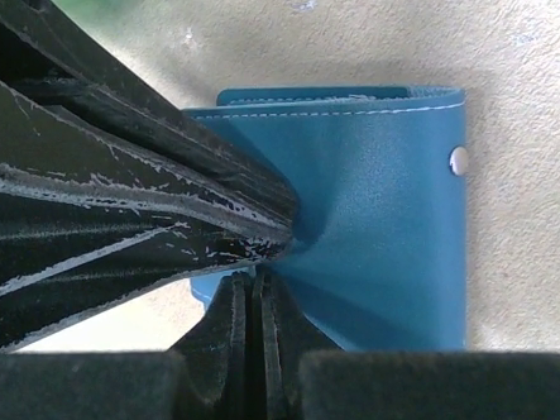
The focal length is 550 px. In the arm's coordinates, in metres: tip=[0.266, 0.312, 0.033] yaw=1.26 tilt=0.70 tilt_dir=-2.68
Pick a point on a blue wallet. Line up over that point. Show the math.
Blue wallet: pixel (359, 143)
Spot straight below the gripper: (296, 231)
Error right in the picture ≈ 0.026 m
Error up in the picture ≈ 0.037 m
Picture right, in the arm's axes = (cos(yaw), sin(yaw)) = (cos(1.26), sin(1.26)) = (0.306, 0.952)
Picture up, in the arm's axes = (-sin(yaw), cos(yaw)) = (-0.952, 0.306)
Move = error right × picture right + error up × picture up = 0.026 × (0.306, 0.952) + 0.037 × (-0.952, 0.306) = (-0.027, 0.036) m
Target = tip + move = (0.266, 0.312) + (-0.027, 0.036) = (0.239, 0.348) m
Distance to move = √((-0.027)² + 0.036²) = 0.045 m
Lined up before the move (within 0.02 m)? 0.045 ≥ 0.02, so no
